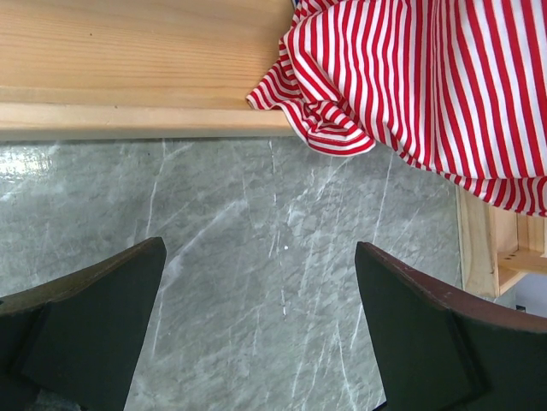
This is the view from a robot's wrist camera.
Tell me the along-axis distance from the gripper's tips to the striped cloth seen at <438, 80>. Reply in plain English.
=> About 127 millimeters along the axis.
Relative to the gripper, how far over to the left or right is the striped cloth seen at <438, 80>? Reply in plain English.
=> Should be 115 millimeters to the right.
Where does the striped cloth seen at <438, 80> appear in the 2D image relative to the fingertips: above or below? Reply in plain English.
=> The striped cloth seen at <438, 80> appears above the fingertips in the 2D image.
